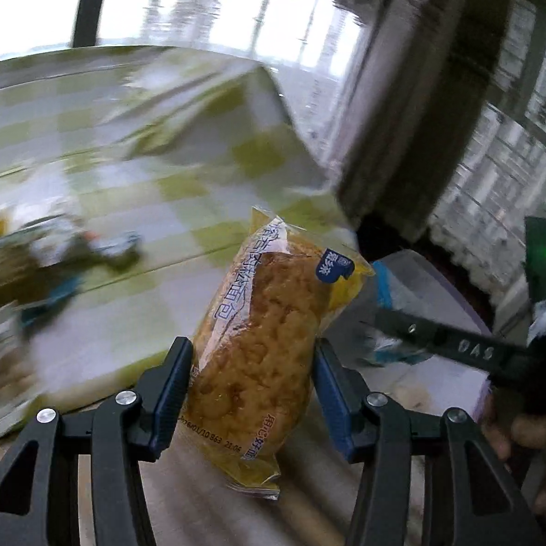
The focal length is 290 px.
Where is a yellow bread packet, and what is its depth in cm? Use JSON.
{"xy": [265, 344], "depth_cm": 11.4}
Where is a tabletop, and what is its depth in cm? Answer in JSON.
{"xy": [80, 167], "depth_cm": 31.4}
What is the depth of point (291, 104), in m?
0.917
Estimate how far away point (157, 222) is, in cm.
28.0
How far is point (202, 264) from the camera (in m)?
0.255
